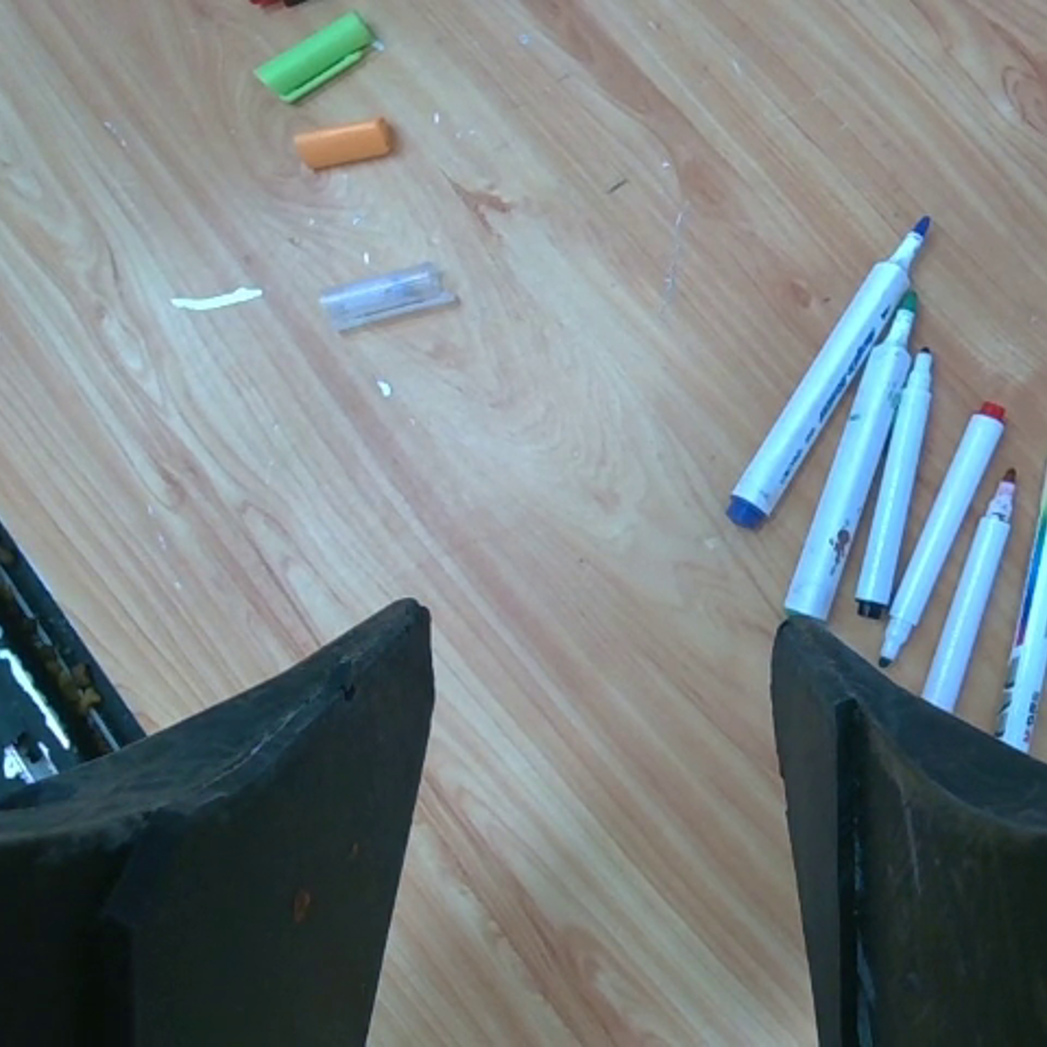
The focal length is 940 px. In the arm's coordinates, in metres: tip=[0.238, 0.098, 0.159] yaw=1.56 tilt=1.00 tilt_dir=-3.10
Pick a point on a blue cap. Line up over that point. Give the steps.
Blue cap: at (744, 513)
Going straight down, the gripper lands at: (662, 634)
Error right in the picture ≈ 0.027 m
Error up in the picture ≈ 0.036 m
Picture right, in the arm's axes = (cos(yaw), sin(yaw)) = (cos(1.56), sin(1.56)) = (0.011, 1.000)
Picture up, in the arm's axes = (-sin(yaw), cos(yaw)) = (-1.000, 0.011)
Move = error right × picture right + error up × picture up = 0.027 × (0.011, 1.000) + 0.036 × (-1.000, 0.011) = (-0.036, 0.027) m
New position = tip + move = (0.238, 0.098) + (-0.036, 0.027) = (0.202, 0.125) m
Distance to move = √((-0.036)² + 0.027²) = 0.045 m
Lined up to begin with (within 0.02 m)? 0.045 ≥ 0.02, so no
